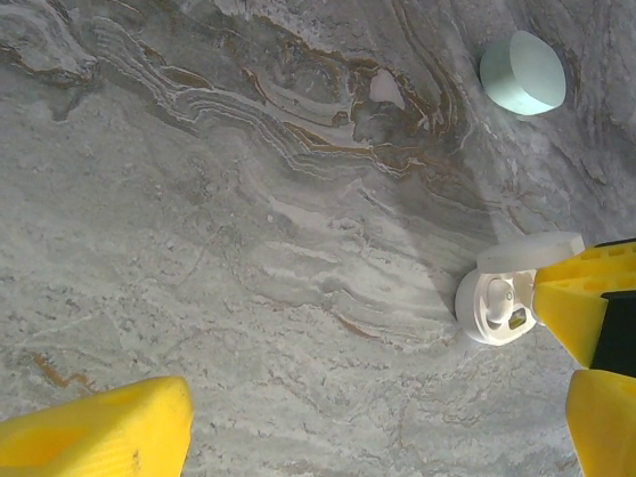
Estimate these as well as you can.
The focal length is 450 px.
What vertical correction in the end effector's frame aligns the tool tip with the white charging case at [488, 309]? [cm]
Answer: 5.7 cm down
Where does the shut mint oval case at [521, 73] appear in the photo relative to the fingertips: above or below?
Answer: above
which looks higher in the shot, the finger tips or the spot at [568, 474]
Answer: the finger tips
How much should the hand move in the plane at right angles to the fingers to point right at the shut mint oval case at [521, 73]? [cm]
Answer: 8.0 cm right, 4.4 cm up
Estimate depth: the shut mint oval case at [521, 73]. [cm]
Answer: 24.6 cm
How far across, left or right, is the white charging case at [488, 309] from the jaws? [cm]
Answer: 5.5 cm right
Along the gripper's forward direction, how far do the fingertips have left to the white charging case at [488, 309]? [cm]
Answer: 11.1 cm
